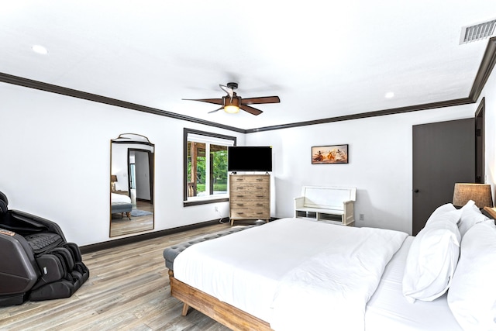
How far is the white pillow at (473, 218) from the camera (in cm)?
191.1
